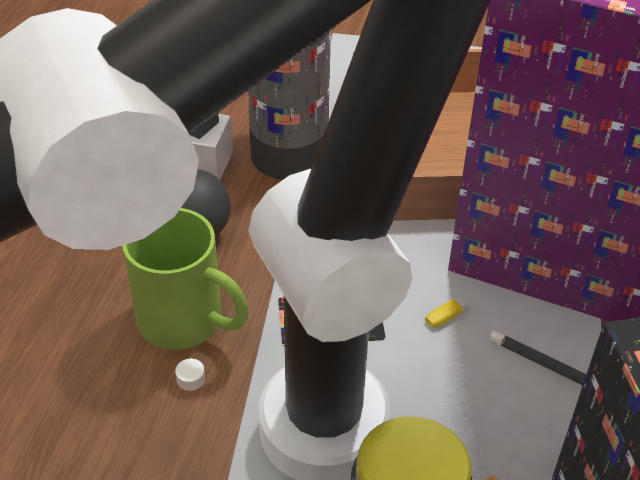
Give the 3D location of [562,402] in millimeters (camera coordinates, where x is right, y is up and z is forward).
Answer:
(191, -128, 802)

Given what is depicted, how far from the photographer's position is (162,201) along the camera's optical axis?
1.474ft

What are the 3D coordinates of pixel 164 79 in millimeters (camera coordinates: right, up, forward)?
(-66, 68, 433)

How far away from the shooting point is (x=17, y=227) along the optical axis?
447 millimetres

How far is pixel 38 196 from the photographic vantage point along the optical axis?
1.365ft

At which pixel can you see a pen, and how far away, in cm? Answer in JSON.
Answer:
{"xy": [537, 357], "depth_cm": 82.3}

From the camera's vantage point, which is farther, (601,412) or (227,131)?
(227,131)

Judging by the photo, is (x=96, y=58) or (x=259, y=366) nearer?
(x=96, y=58)

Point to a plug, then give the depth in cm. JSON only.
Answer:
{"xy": [445, 312], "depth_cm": 85.4}

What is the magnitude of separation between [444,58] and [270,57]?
0.378 ft

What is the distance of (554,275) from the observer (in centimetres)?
85.0

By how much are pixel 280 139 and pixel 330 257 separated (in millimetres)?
369

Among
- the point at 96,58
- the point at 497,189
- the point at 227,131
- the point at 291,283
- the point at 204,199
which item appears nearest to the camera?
the point at 96,58

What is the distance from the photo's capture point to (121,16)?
116.7 centimetres

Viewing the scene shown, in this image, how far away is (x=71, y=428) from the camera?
780mm

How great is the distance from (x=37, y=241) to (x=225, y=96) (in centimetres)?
51.6

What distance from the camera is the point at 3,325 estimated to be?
850 millimetres

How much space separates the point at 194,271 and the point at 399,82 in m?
0.300

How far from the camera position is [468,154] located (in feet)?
2.622
